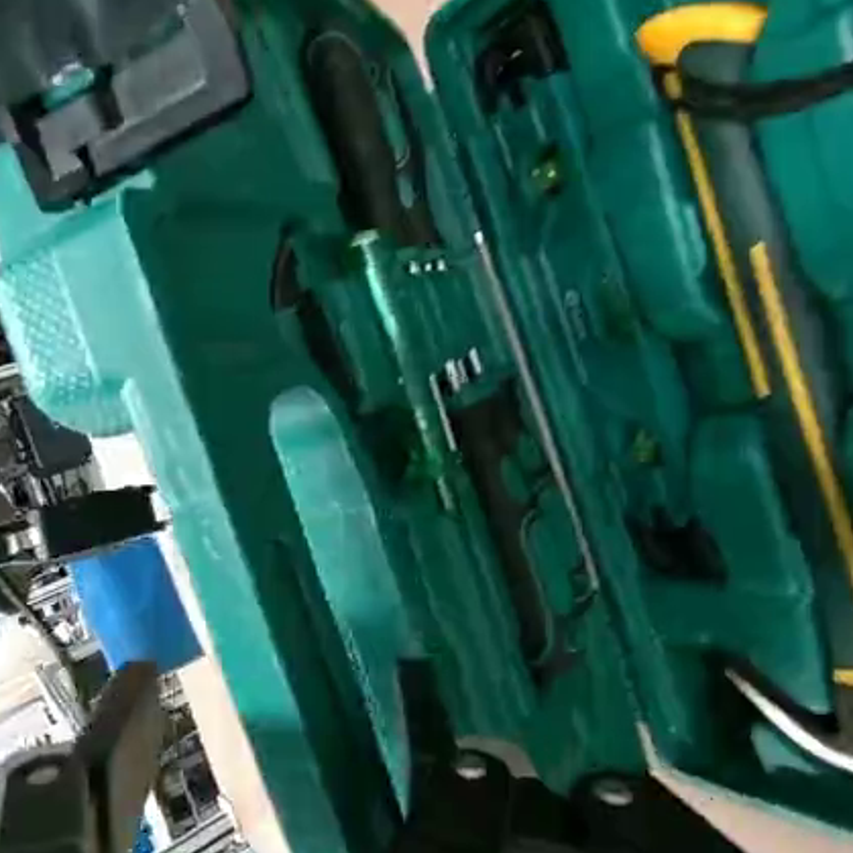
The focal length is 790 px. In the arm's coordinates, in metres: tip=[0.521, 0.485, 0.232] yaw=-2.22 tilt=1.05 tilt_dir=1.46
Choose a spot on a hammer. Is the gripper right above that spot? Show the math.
Hammer: at (768, 328)
Going straight down, the gripper lands at: (370, 639)
Offset right in the picture ≈ -0.022 m (measured in the arm's xy plane; from this camera angle, the point appears right of the landing spot)
Offset up in the picture ≈ 0.013 m
Picture right, in the arm's axes = (cos(yaw), sin(yaw)) = (cos(-2.22), sin(-2.22)) = (-0.605, -0.797)
Picture up, in the arm's axes = (-sin(yaw), cos(yaw)) = (0.797, -0.605)
Move = offset right × picture right + offset up × picture up = -0.022 × (-0.605, -0.797) + 0.013 × (0.797, -0.605) = (0.024, 0.010) m
Goal = tip + move = (0.521, 0.485) + (0.024, 0.010) = (0.545, 0.495) m
Length of the move = √(0.024² + 0.010²) = 0.026 m
Lined up (within 0.02 m)? 0.026 ≥ 0.02, so no
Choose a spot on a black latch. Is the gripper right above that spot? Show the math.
Black latch: at (88, 35)
Going straight down, the gripper lands at: (370, 639)
Offset right in the picture ≈ -0.040 m
Offset up in the picture ≈ 0.114 m
Picture right, in the arm's axes = (cos(yaw), sin(yaw)) = (cos(-2.22), sin(-2.22)) = (-0.605, -0.797)
Picture up, in the arm's axes = (-sin(yaw), cos(yaw)) = (0.797, -0.605)
Move = offset right × picture right + offset up × picture up = -0.040 × (-0.605, -0.797) + 0.114 × (0.797, -0.605) = (0.115, -0.037) m
Goal = tip + move = (0.521, 0.485) + (0.115, -0.037) = (0.636, 0.448) m
Length of the move = √(0.115² + (-0.037)²) = 0.121 m
Lined up (within 0.02 m)? 0.121 ≥ 0.02, so no
